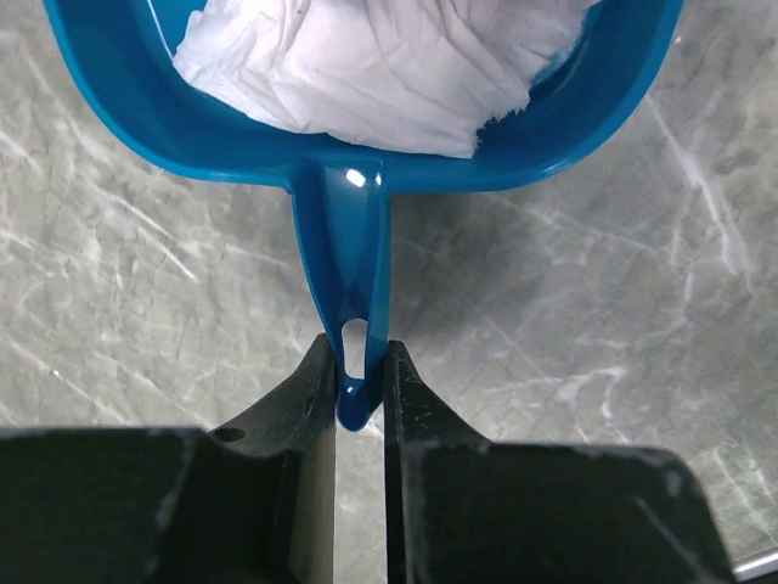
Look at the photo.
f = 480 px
Could you work out how far sideways the hand must move to line up with the blue plastic dustpan?
A: right: 5.3 centimeters B: left: 5.3 centimeters
B
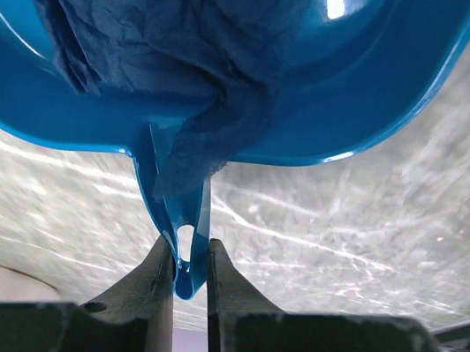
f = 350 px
Could you work out how far sideways the hand must move to line up with the dustpan?
A: left: 4.7 centimeters B: right: 4.7 centimeters
B
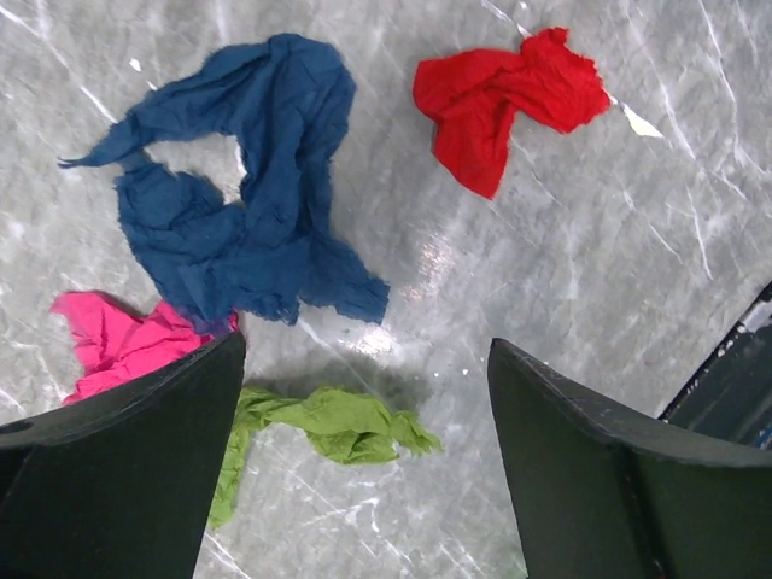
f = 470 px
Could you work out how far sideways the hand must move to line up with the pink scrap?
A: left: 11.9 centimeters B: right: 11.9 centimeters
A
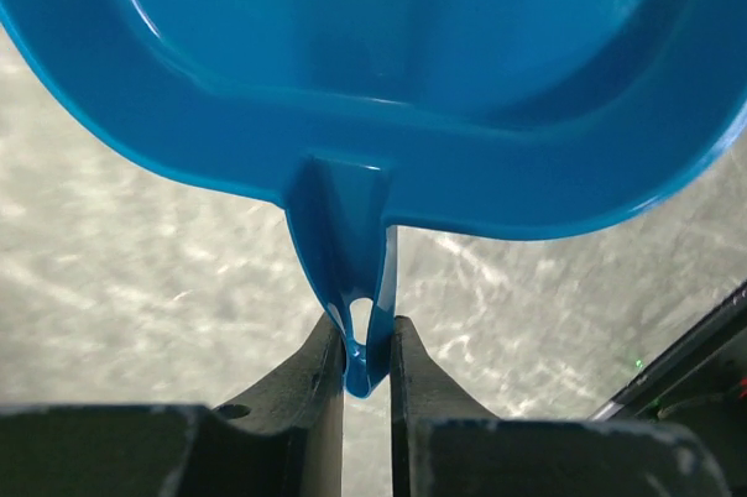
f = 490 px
Could you work out how far sideways the hand must move to line up with the blue dustpan?
A: right: 2.8 centimeters B: left: 2.8 centimeters
A
